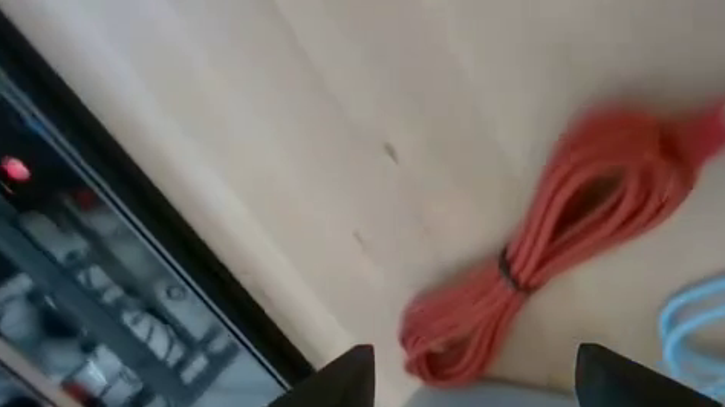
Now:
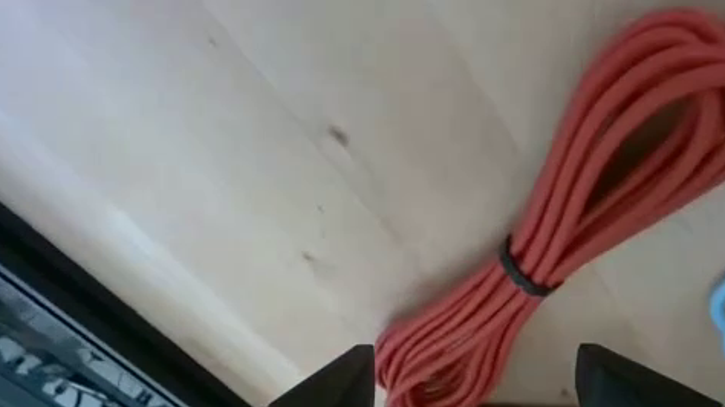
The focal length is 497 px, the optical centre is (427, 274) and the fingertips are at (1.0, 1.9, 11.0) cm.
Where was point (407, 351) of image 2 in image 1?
[424, 322]
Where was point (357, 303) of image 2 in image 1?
[391, 277]
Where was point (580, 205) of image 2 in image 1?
[549, 233]
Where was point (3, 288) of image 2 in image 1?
[111, 216]
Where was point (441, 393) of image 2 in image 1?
[448, 363]
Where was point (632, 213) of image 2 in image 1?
[582, 244]
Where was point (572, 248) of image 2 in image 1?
[544, 263]
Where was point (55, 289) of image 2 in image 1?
[155, 224]
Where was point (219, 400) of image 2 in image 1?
[273, 343]
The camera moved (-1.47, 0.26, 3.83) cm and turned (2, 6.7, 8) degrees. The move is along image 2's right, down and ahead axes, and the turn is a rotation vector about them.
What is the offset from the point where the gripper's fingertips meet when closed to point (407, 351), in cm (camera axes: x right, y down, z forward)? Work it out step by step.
Same point in image 1: (424, 322)
Lens distortion: small
Corrected for the turn = (424, 322) rotated by (-2, -6.7, -8) degrees = (374, 344)
Parallax in x = 374 − 407 = -33 px
Pixels from centre = 374 − 427 = -53 px
Depth = (focal length × move right − pixels from centre × move ahead) ÷ parallax = (497 × (-1.47) − (-53) × 3.83) ÷ (-33) = (-730.59 − (-202.99)) ÷ (-33) = -527.6 ÷ (-33) = 16.0 cm
Right of the camera = (x − centre x) × depth ÷ focal length = (407 − 427) × 16.0 ÷ 497 = -0.6 cm
Down from the camera = (y − centre y) × depth ÷ focal length = (351 − 274) × 16.0 ÷ 497 = 2.5 cm
From the fingertips = (right, down, depth) − fingertips = (-0.6, 2.5, 16.0) − (1.0, 1.9, 11.0) = (-1.6, 0.6, 5.0) cm
Between the fingers? no
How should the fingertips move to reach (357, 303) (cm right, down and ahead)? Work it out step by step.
Same point in image 1: (391, 277)
Lens distortion: small
Corrected for the turn = (391, 277) rotated by (-2, -6.7, -8) degrees = (334, 304)
Parallax in x = 334 − 357 = -23 px
Pixels from centre = 334 − 427 = -93 px
Depth = (focal length × move right − pixels from centre × move ahead) ÷ parallax = (497 × (-1.47) − (-93) × 3.83) ÷ (-23) = (-730.59 − (-356.19)) ÷ (-23) = -374.4 ÷ (-23) = 16.3 cm
Right of the camera = (x − centre x) × depth ÷ focal length = (357 − 427) × 16.3 ÷ 497 = -2.3 cm
Down from the camera = (y − centre y) × depth ÷ focal length = (303 − 274) × 16.3 ÷ 497 = 1.0 cm
From the fingertips = (right, down, depth) − fingertips = (-2.3, 1.0, 16.3) − (1.0, 1.9, 11.0) = (-3.3, -0.9, 5.3) cm
Between the fingers? no
